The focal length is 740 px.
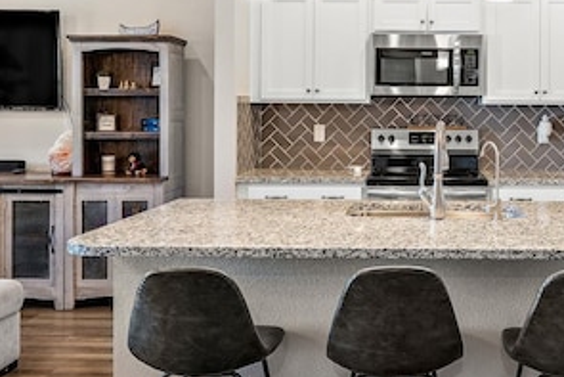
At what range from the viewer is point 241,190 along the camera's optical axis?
4.88 m

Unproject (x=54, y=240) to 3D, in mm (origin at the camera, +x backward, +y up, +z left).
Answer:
(-5409, -338, 1517)

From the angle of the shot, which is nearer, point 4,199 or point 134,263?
point 134,263

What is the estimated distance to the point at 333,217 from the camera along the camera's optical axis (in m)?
3.01

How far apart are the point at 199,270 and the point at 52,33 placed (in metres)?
4.03

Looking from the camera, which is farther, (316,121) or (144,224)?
(316,121)

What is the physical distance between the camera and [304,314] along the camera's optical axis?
2685mm

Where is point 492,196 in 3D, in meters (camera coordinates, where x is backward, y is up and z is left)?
(-4.57, -0.05, -1.34)

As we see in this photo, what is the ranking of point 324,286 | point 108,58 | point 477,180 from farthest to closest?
point 108,58 > point 477,180 > point 324,286

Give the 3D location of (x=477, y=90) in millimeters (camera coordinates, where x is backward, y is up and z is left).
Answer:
(-4811, 655, -1310)

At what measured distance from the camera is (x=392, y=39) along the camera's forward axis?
4.81m

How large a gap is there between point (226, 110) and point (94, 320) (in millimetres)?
1615

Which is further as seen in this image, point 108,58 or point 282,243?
point 108,58

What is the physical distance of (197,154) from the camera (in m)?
5.77

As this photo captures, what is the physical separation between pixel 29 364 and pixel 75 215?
4.32 ft

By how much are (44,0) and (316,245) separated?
169 inches

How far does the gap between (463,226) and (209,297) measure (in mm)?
992

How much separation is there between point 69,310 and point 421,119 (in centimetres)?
276

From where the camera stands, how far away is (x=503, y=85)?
15.9 feet

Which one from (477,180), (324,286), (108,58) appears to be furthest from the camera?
(108,58)

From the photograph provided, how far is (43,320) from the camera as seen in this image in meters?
5.17

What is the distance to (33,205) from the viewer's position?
17.8 feet

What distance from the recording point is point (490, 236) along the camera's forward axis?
244 cm
